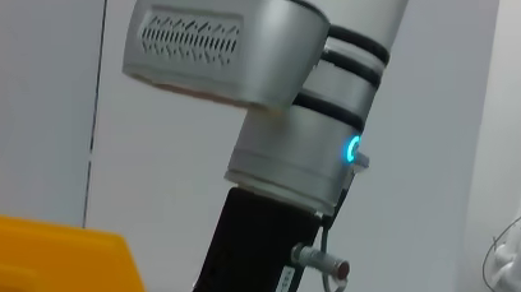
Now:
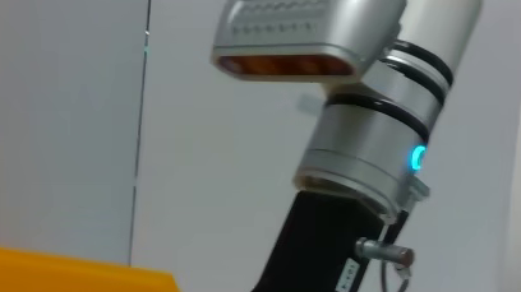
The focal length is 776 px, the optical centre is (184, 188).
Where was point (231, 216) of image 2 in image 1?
[190, 181]
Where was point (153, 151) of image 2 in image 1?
[111, 112]
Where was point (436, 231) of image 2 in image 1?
[397, 201]
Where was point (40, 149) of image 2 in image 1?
out of view
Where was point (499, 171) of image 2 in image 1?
[464, 140]
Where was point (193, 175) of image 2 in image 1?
[152, 138]
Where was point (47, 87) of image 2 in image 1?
out of view
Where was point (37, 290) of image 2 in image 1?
out of view
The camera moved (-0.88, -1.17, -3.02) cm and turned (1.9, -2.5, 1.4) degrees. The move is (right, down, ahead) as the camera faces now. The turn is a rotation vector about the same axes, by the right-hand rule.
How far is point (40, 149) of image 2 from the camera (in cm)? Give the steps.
In image 1: out of view, so can't triangulate
Estimated depth ≈ 72.8 cm
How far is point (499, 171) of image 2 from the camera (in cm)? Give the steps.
In image 1: (464, 140)
Lens distortion: small
With the camera's turn undone = (464, 140) rotated by (-1.9, 2.5, -1.4) degrees = (501, 158)
Shift in y = 158 − 171 = -13 px
Pixels from centre = 158 − 188 = -30 px
Depth = (focal length × move down − pixels from centre × move ahead) / shift = (776 × (-1.17) − (-30) × (-3.02)) / (-13) = (-907.92 − 90.6) / (-13) = -998.52 / (-13) = 76.8 cm
